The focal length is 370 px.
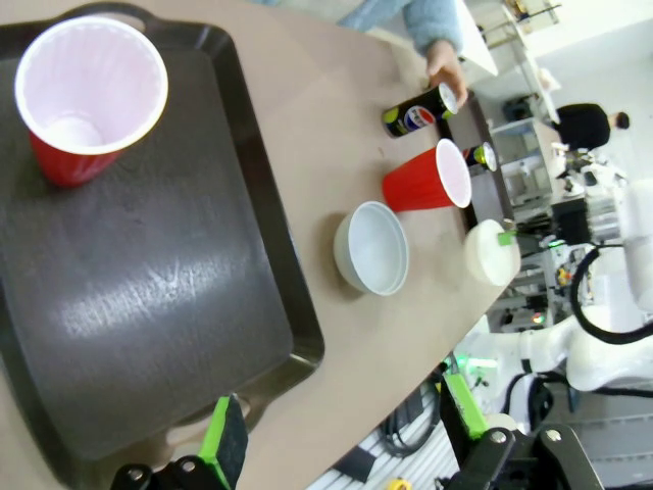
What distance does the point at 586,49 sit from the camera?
2211 mm

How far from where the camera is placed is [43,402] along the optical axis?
0.206 meters

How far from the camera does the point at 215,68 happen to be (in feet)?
1.215

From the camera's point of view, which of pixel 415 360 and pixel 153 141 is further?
pixel 415 360

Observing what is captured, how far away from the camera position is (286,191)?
0.417m

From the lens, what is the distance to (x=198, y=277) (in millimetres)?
330

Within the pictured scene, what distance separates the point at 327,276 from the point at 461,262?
0.353m

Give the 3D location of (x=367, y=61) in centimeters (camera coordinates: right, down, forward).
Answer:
(8.4, -32.7, 57.3)

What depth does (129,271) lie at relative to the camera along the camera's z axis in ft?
0.927

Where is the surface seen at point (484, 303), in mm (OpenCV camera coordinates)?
(345, 106, 716)

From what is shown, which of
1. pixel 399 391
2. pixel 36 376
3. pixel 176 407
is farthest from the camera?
pixel 399 391

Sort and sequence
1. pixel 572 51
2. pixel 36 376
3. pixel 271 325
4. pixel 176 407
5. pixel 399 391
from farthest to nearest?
pixel 572 51 > pixel 399 391 > pixel 271 325 > pixel 176 407 > pixel 36 376

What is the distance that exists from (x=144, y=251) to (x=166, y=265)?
0.024 m

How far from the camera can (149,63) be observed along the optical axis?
0.205 m

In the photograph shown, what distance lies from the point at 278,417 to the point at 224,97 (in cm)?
35.0

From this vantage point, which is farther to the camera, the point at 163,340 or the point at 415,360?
the point at 415,360

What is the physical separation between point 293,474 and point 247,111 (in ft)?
1.297

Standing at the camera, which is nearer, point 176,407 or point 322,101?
point 176,407

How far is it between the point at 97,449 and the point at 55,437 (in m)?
0.037

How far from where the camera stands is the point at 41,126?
213 mm

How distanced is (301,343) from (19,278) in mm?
282

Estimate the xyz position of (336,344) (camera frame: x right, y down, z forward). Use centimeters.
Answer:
(2.1, 11.0, 43.5)

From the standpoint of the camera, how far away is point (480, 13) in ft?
8.836
